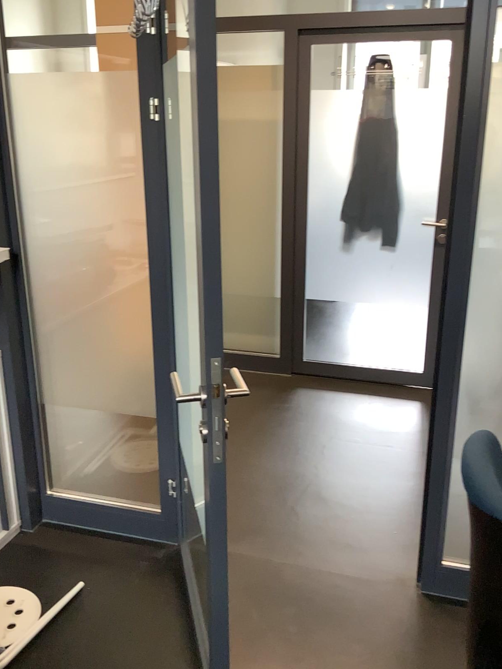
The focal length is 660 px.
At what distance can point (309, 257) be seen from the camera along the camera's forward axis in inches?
160

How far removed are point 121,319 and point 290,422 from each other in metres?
1.49

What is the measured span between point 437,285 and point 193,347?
2.89ft

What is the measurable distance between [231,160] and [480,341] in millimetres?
2471

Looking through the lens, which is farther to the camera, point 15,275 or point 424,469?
point 15,275

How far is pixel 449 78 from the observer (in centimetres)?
187

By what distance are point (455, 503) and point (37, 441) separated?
5.54ft

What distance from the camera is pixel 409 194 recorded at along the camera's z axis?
3.82 meters

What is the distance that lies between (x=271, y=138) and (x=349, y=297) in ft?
3.56

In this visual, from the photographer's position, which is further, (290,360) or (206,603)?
(290,360)

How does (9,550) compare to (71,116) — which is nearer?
(71,116)

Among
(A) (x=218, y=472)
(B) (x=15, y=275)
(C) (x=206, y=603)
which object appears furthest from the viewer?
(B) (x=15, y=275)

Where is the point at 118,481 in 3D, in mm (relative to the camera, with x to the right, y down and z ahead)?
(-608, 677, 3066)

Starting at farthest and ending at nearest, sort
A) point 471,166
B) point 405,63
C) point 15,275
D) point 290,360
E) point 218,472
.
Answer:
point 290,360, point 405,63, point 15,275, point 471,166, point 218,472

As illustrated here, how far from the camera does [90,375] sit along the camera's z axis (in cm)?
256

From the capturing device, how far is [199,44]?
1.27 metres

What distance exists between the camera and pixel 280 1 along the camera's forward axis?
370 centimetres

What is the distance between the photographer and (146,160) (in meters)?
2.23

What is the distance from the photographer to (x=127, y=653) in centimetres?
208

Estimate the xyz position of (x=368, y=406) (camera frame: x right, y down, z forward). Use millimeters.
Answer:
(679, 418, 3842)

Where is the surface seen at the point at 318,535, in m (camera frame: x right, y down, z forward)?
(0.27, 0.80, 2.67)

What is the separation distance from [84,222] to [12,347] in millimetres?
553

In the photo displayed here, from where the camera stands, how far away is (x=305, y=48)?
3.74 meters
